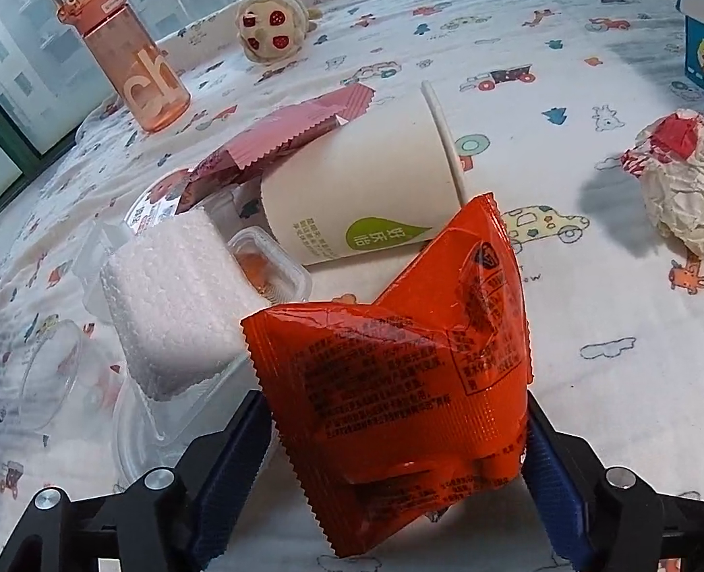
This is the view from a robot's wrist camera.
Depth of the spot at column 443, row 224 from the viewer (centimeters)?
15.9 centimeters.
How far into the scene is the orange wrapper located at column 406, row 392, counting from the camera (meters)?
0.092 meters.
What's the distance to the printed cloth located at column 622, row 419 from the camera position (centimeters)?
11.2 centimeters.
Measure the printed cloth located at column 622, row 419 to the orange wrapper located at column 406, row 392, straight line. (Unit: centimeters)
8.2 centimeters.
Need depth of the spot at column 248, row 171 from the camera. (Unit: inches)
7.2 inches.
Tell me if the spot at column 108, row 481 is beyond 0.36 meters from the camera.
No.
